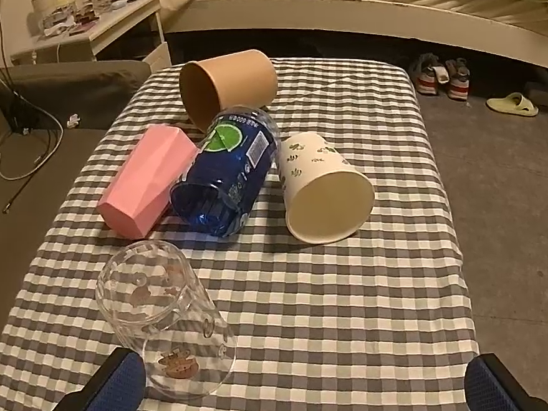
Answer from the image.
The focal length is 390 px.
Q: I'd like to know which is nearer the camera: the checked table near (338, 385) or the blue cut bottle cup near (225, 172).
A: checked table
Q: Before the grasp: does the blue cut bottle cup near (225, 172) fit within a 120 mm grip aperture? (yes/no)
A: yes
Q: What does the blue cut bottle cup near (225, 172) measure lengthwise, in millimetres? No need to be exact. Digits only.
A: 124
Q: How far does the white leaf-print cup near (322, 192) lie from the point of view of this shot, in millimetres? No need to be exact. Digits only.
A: 282
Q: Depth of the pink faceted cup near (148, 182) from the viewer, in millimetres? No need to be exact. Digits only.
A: 304
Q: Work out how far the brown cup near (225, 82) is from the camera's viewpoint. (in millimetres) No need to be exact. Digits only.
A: 368
